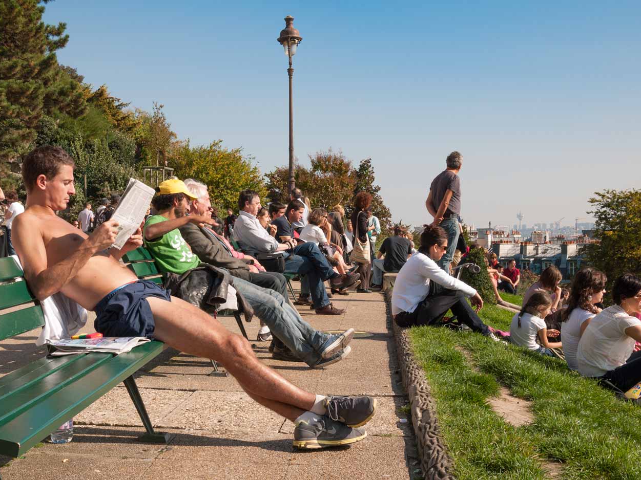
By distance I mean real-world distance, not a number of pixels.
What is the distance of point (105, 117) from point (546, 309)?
35842 millimetres

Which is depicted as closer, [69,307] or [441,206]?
[69,307]

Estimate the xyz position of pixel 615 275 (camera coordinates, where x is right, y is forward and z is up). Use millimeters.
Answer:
(22199, 46466, -2685)

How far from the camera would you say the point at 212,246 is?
5460mm

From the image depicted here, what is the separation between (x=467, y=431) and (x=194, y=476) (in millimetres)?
1403

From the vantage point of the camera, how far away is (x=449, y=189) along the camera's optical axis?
8.64 m

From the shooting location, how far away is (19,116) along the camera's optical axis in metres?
27.3

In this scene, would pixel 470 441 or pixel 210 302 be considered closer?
pixel 470 441

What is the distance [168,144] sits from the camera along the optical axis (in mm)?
42369

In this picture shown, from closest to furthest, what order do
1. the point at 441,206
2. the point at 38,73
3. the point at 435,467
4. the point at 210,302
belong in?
the point at 435,467 → the point at 210,302 → the point at 441,206 → the point at 38,73

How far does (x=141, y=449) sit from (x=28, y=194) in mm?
1518

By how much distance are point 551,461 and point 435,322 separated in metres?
3.45

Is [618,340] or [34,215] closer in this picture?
[34,215]

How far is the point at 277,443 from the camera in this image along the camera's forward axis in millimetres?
3265

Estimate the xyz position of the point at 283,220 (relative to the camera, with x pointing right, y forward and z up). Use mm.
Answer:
(-591, 9682, 303)

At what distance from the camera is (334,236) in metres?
12.1

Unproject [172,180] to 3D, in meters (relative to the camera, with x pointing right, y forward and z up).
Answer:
(-1.30, 5.39, 0.53)

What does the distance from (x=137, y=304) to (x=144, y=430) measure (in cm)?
79

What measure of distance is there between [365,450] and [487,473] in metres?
0.70

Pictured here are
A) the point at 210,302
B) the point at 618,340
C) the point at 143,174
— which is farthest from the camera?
the point at 143,174

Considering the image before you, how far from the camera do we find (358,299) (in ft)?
33.5

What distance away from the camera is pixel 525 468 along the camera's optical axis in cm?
279

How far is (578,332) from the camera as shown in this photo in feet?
20.2
